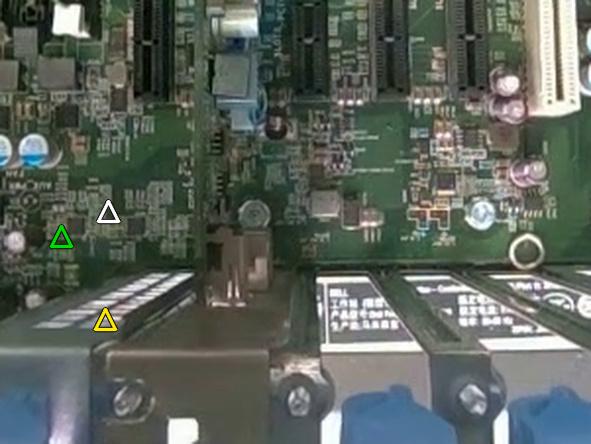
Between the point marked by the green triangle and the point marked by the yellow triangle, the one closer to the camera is the point marked by the yellow triangle.
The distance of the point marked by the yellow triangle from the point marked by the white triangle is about 9.3 centimetres.
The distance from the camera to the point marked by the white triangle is 20.3 centimetres.
